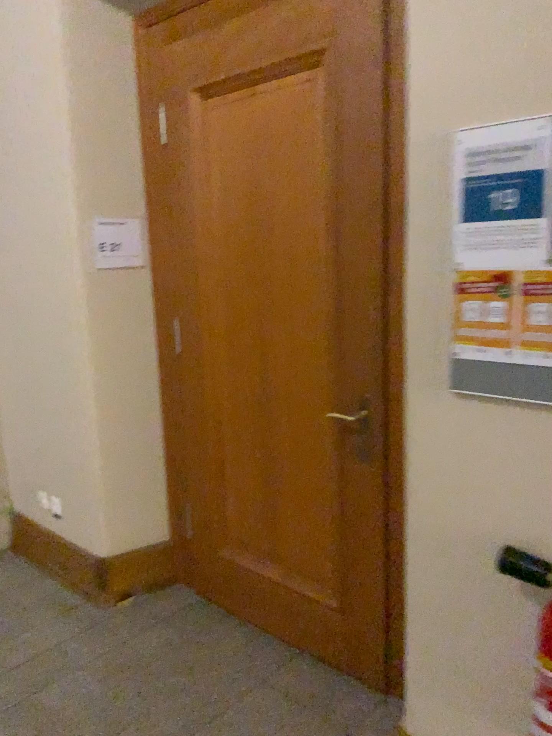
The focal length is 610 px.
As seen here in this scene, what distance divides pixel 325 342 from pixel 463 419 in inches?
29.7

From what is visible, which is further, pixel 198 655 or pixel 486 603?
pixel 198 655

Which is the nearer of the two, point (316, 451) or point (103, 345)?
point (316, 451)

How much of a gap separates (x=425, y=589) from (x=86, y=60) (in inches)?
90.8

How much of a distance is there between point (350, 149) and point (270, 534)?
1.52 meters

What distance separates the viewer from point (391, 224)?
188cm

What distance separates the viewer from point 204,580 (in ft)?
9.32

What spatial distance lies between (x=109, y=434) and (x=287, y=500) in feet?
2.89

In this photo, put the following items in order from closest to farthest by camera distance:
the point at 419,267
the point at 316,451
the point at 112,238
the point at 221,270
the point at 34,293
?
the point at 419,267 → the point at 316,451 → the point at 221,270 → the point at 112,238 → the point at 34,293

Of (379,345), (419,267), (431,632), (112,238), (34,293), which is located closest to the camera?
(419,267)

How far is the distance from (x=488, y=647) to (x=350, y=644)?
2.80 feet

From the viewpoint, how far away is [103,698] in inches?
85.5

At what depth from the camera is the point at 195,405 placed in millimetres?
2686

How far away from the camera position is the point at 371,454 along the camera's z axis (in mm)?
2072

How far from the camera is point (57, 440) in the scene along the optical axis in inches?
121

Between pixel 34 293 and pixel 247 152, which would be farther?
pixel 34 293

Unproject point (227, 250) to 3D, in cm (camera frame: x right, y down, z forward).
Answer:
(-19, -43, 241)

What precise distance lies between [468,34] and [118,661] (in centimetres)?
238

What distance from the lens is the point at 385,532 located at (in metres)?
2.07

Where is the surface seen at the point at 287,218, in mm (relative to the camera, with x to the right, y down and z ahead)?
(45, -505, 2178)

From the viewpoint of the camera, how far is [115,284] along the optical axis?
8.68 ft

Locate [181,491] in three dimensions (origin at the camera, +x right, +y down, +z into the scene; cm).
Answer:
(-44, 62, 286)

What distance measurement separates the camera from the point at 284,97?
6.91 feet
